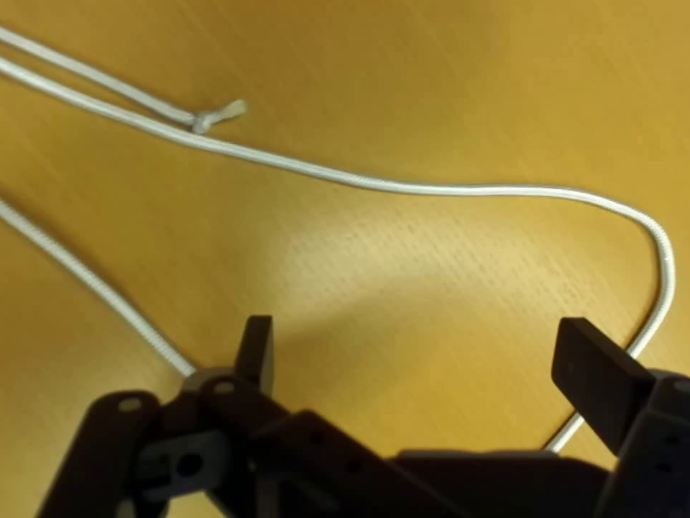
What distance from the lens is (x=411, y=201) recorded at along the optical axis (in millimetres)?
292

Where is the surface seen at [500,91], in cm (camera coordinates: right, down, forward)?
(8.9, -9.6, 30.8)

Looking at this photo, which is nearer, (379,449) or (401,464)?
(401,464)

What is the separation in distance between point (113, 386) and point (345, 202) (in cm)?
14.9

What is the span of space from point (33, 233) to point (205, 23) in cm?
13.4

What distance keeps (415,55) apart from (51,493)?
275 mm

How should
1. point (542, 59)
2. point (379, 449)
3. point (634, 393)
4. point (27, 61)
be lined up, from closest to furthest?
point (634, 393)
point (27, 61)
point (379, 449)
point (542, 59)

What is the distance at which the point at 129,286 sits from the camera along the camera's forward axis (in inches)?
10.02

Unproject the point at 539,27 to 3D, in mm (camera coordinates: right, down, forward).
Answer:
(113, -134, 314)

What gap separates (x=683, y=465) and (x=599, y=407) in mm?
56

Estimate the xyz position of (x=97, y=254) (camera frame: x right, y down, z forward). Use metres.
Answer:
(-0.121, -0.002, 0.251)

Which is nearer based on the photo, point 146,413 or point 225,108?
point 146,413

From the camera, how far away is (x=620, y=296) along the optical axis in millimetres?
325

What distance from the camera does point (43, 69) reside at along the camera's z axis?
24.6cm

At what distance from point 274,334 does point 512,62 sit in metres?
0.206

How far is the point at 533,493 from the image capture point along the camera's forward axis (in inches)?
3.46

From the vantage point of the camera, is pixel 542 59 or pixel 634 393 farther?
pixel 542 59

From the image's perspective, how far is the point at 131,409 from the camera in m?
0.102

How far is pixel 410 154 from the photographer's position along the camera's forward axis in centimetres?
29.3

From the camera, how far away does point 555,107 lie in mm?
317

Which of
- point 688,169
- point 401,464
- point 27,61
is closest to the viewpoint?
point 401,464

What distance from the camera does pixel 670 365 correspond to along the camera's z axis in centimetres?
33.3

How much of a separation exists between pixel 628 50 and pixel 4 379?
0.387 meters
